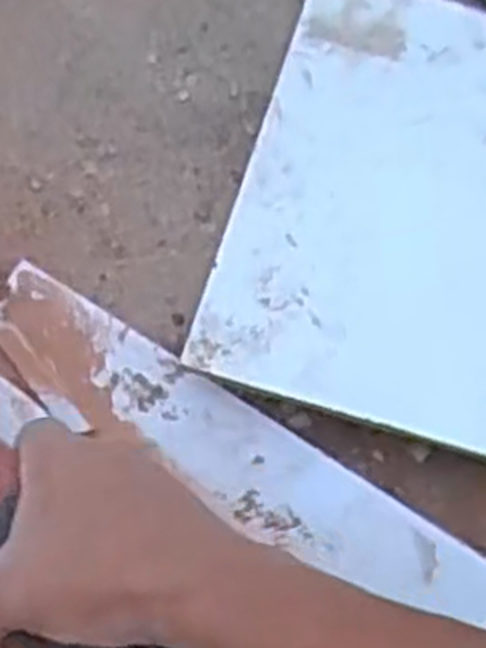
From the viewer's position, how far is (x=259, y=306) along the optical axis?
0.521m

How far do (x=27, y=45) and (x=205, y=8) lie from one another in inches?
3.96

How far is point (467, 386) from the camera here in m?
0.507

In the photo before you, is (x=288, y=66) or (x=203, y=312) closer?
(x=203, y=312)

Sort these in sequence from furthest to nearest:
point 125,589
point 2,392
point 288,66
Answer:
point 288,66 > point 2,392 > point 125,589

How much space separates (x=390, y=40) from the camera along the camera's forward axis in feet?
1.905

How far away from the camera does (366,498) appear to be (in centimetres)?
51.1

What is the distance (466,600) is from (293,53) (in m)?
0.303

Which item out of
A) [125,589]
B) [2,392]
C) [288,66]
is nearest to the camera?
[125,589]

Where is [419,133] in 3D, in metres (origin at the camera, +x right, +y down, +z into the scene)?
(0.094, -0.100, 0.564)

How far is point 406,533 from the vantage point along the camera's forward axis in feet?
1.657

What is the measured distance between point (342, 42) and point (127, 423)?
0.235 meters

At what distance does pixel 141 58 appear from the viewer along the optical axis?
1.984 ft

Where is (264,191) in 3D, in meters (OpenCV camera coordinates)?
(0.012, -0.067, 0.547)

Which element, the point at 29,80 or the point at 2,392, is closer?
the point at 2,392

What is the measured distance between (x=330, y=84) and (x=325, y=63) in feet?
0.042

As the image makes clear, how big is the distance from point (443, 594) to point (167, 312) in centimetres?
20.7

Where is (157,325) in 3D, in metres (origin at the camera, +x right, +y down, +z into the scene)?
(-0.045, 0.001, 0.565)

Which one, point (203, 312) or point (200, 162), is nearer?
point (203, 312)

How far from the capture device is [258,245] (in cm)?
53.4

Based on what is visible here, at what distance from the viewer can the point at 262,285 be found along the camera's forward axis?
52.5cm

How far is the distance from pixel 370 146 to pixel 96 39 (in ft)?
0.550

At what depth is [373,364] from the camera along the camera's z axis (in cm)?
51.2
